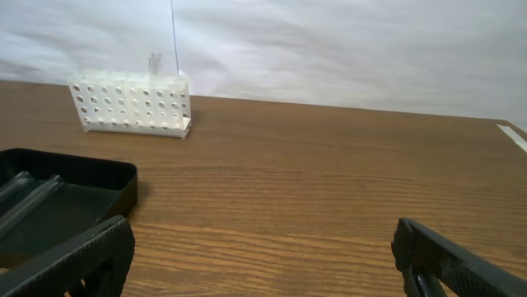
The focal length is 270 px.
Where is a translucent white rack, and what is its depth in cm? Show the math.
Location: (134, 102)
Opposite edges: (72, 92), (188, 100)
Size in pixels = sqrt((188 - 72)^2 + (100 - 92)^2) = 116 px
True size ≈ 18.7 cm
Depth = focal length * true size / size in pixels = 270 * 18.7 / 116 = 43.5 cm
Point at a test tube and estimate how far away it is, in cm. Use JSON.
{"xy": [15, 214], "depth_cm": 29.8}
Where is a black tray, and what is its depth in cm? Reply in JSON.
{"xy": [95, 196], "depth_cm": 33.6}
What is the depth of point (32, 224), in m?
0.294
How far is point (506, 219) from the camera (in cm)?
35.6
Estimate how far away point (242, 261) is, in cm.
27.7
